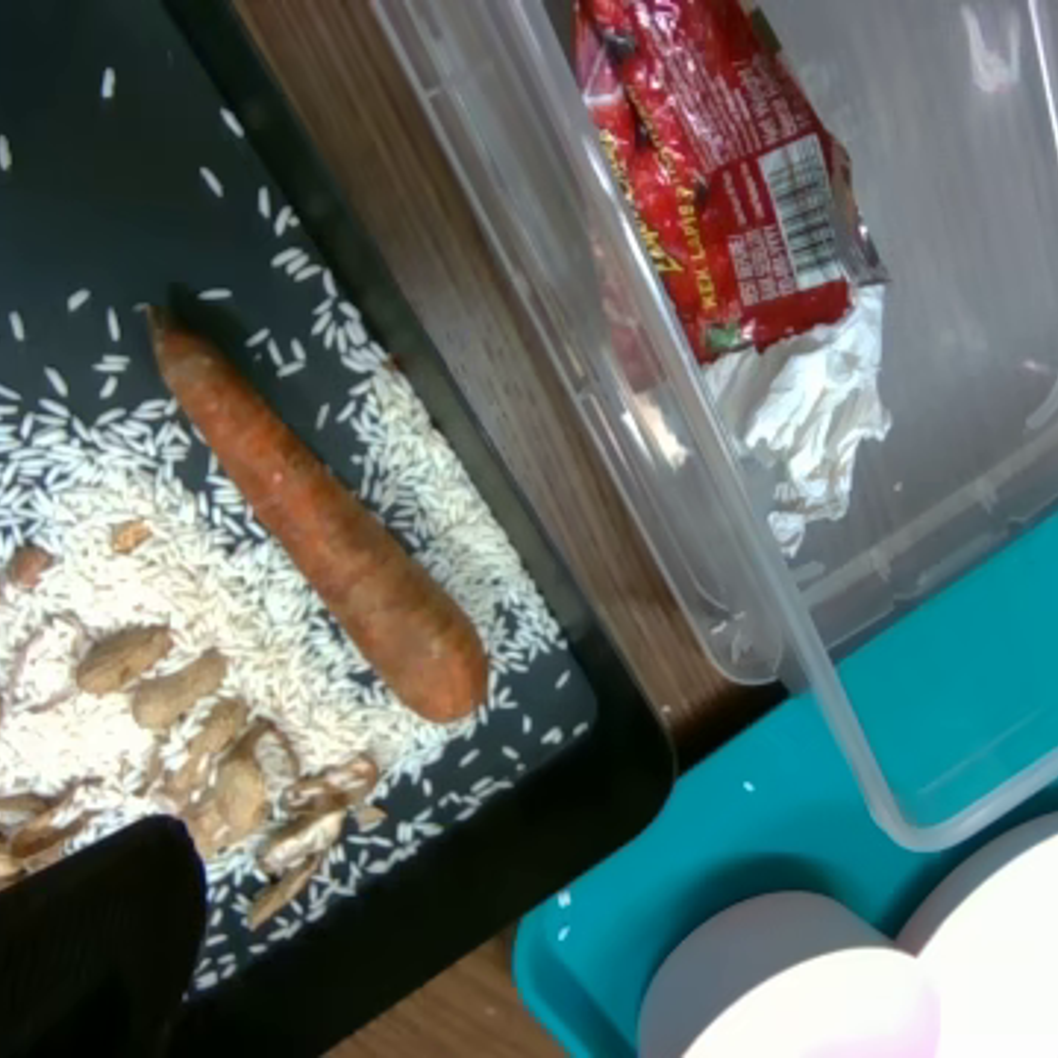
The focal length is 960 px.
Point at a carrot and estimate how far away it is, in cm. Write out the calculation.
Position in the image: (395, 606)
Opposite edges: (149, 318), (475, 708)
Size in pixels = sqrt((475 - 149)^2 + (708 - 318)^2) = 508 px
Physical size ≈ 12.4 cm
Depth = focal length * physical size / size in pixels = 960 * 12.4 / 508 = 23.4 cm
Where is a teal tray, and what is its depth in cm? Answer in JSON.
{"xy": [765, 827], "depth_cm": 35.5}
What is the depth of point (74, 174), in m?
0.21
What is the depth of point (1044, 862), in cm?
40.1
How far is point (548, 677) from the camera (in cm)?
29.7
